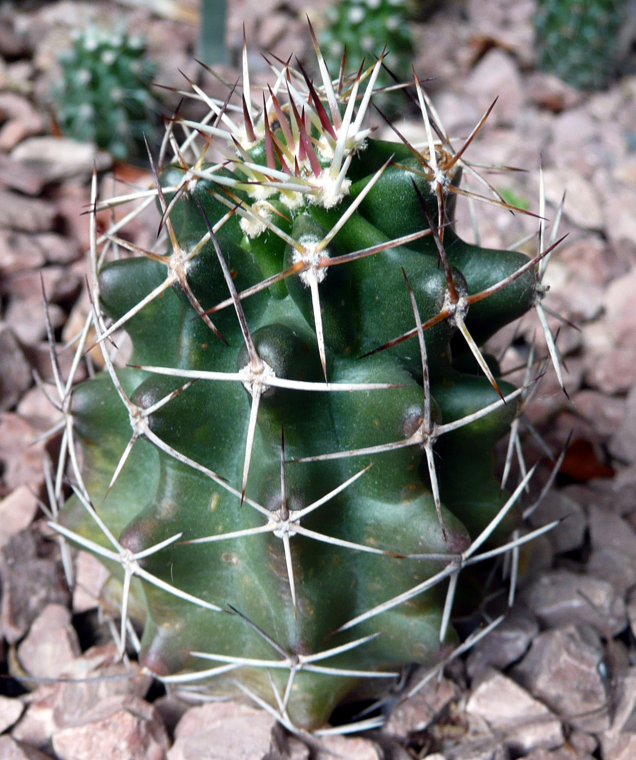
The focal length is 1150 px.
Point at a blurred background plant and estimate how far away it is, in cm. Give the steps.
Pixel: (108, 93)
Edges: (90, 26), (126, 159)
Size in the image = √((126 - 90)² + (159 - 26)²) = 138 px
Actual size ≈ 4.5 cm
Distance = focal length · actual size / size in the image = 1150 · 4.5 / 138 = 37.5 cm
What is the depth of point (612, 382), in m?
0.315
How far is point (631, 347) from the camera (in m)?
0.324
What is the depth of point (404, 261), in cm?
19.3
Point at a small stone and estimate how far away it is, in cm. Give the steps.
Pixel: (567, 676)
Edges: (544, 632), (598, 731)
Size in the image = √((598 - 544)² + (731 - 632)²) = 113 px
Actual size ≈ 2.2 cm
Distance = focal length · actual size / size in the image = 1150 · 2.2 / 113 = 22.4 cm
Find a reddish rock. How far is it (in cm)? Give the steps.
Pixel: (49, 644)
Edges: (37, 676), (63, 607)
Size in the image = √((63 - 37)² + (676 - 607)²) = 74 px
Actual size ≈ 1.5 cm
Distance = focal length · actual size / size in the image = 1150 · 1.5 / 74 = 23.3 cm
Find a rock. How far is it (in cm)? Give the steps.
Pixel: (78, 695)
Edges: (13, 736), (135, 663)
Size in the image = √((135 - 13)² + (736 - 663)²) = 142 px
Actual size ≈ 2.8 cm
Distance = focal length · actual size / size in the image = 1150 · 2.8 / 142 = 22.7 cm
